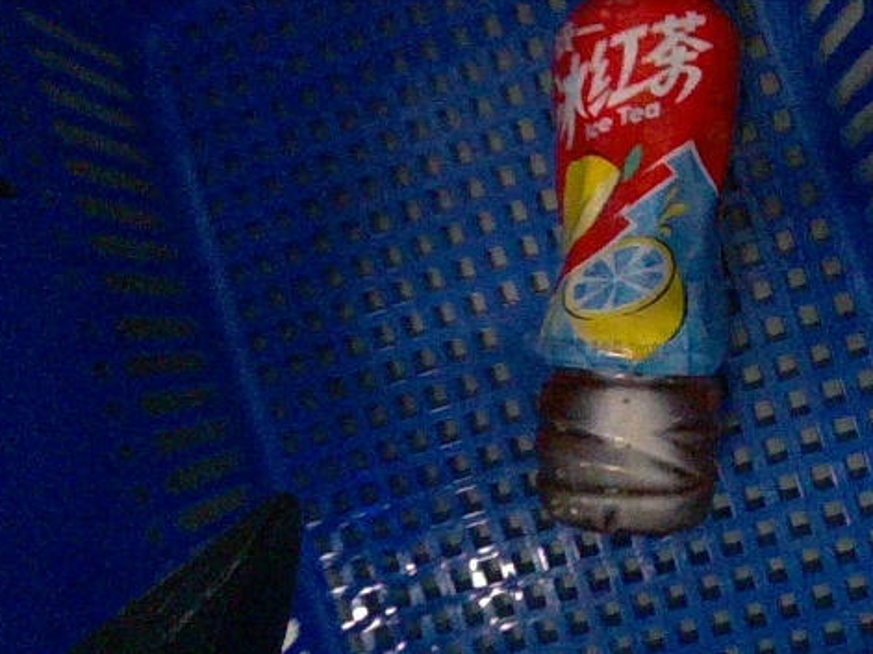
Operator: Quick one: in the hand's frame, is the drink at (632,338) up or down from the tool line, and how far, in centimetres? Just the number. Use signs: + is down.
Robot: 4.4
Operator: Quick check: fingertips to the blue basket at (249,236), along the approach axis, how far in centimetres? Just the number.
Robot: 22.5
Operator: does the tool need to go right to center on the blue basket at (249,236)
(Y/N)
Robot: N
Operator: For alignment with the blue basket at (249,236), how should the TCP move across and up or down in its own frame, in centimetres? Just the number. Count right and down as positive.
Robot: -13.3, 4.4
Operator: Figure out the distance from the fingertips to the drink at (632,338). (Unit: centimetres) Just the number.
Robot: 14.2
